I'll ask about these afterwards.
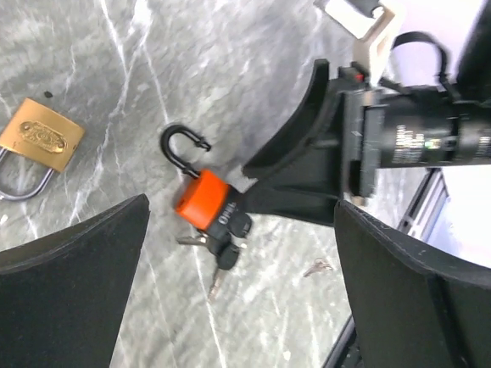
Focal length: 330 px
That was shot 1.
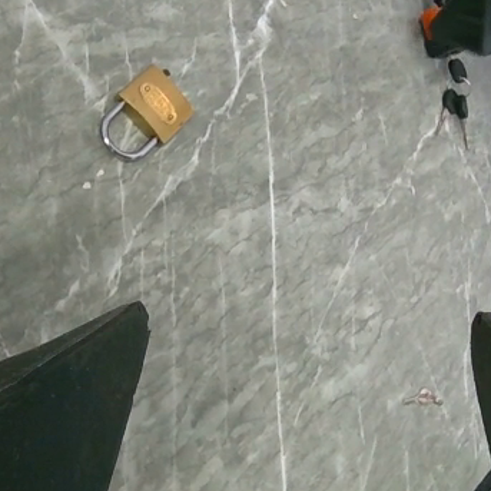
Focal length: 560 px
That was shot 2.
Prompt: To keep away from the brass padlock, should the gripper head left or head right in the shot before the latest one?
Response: right

